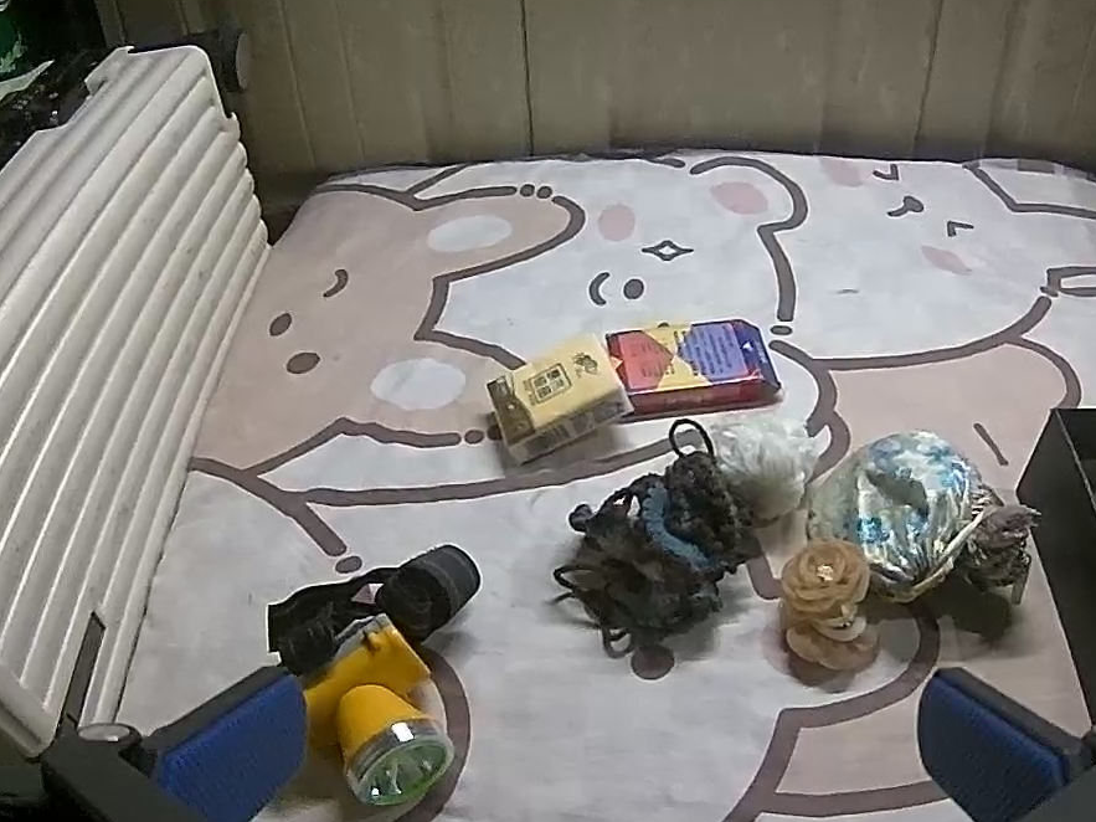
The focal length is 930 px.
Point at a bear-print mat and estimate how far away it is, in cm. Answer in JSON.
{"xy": [863, 248], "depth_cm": 68.1}
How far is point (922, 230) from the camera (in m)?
0.700
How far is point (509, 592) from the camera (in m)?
0.484
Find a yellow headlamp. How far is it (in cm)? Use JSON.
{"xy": [372, 695], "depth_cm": 39.9}
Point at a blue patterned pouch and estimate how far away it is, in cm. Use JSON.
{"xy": [900, 510], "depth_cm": 46.0}
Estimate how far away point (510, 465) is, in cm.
54.1
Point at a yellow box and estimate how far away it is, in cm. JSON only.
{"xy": [560, 392], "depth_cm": 53.4}
